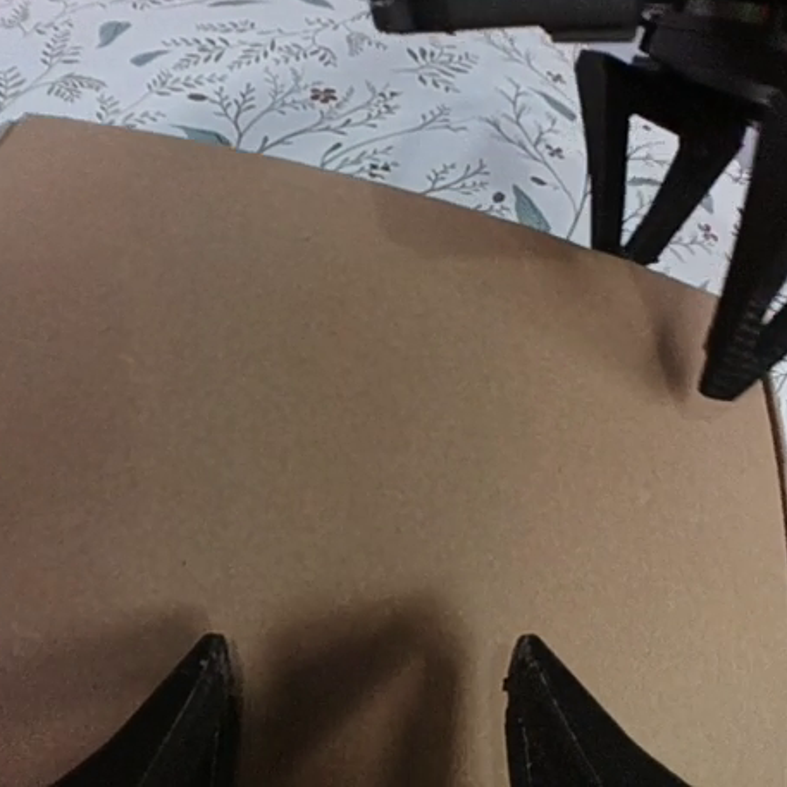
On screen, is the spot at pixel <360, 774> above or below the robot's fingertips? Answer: below
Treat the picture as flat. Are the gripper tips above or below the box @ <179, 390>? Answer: below
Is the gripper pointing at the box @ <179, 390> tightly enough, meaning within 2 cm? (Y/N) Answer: N
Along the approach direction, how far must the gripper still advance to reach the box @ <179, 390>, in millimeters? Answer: 44
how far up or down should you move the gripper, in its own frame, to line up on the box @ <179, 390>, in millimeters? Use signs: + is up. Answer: 32
